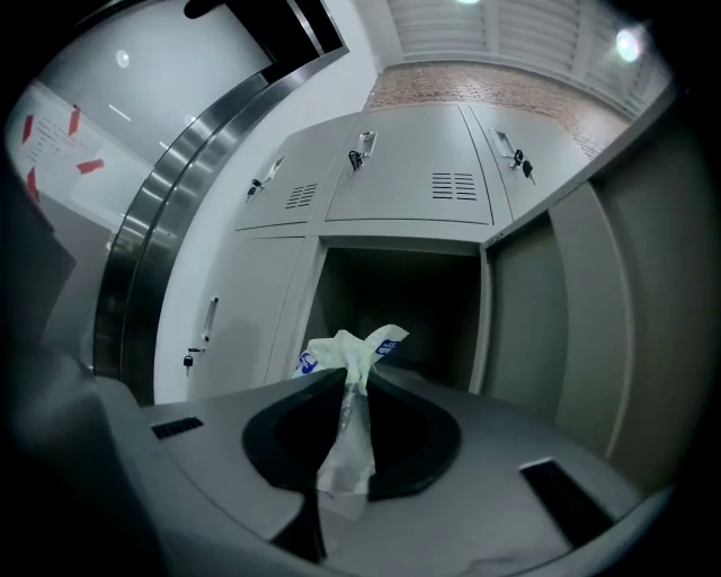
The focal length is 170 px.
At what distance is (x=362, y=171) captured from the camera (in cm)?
29.3

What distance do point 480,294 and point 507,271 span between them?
0.137 ft

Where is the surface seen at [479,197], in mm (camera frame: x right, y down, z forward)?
(180, -132, 206)

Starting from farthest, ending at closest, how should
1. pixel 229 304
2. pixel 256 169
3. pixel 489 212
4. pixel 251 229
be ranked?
1. pixel 256 169
2. pixel 251 229
3. pixel 229 304
4. pixel 489 212

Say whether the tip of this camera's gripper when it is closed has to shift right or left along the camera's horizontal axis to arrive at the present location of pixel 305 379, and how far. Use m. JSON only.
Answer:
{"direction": "left", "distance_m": 0.023}

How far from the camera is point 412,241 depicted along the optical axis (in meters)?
0.229

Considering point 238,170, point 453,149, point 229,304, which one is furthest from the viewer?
point 238,170

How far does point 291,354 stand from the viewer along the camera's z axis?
242 millimetres

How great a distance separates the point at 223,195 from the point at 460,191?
1.916 feet

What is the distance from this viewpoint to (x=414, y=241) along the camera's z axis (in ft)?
0.749

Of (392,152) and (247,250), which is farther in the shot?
(247,250)

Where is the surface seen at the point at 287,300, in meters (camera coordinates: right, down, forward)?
(-0.114, 0.023, 0.262)

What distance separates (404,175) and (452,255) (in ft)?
0.529

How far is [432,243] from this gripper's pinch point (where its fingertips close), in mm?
193

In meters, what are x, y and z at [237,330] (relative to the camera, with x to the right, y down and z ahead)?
(-0.234, 0.086, 0.283)

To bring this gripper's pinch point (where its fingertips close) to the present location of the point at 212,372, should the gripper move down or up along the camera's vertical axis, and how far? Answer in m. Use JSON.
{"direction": "down", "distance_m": 0.136}

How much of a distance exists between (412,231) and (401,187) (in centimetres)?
9.0

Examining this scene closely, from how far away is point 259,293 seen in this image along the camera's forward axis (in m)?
0.287

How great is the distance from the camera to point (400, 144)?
0.937 ft

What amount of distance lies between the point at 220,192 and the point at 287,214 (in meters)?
0.279

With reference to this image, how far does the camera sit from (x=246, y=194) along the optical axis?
1.435 feet

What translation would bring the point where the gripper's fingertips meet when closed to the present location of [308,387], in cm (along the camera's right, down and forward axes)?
(-1.9, -0.1, -2.9)

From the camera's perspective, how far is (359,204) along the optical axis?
0.269 metres

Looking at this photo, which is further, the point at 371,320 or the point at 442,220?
the point at 371,320

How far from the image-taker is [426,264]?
0.278 metres

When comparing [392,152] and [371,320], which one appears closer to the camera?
[392,152]

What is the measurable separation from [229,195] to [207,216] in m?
0.096
